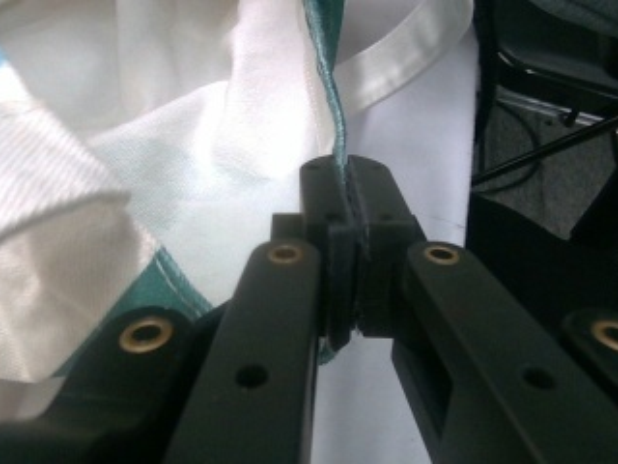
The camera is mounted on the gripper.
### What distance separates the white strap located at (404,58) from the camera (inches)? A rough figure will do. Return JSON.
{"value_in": 8}

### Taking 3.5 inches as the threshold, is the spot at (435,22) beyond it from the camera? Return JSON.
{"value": true}

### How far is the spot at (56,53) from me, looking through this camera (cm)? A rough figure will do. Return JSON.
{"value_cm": 21}

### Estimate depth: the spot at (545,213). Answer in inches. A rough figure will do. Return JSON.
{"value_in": 42}

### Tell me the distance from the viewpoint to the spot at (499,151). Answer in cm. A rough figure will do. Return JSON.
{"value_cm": 115}

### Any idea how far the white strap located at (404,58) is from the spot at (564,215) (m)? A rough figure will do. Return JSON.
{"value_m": 1.08}

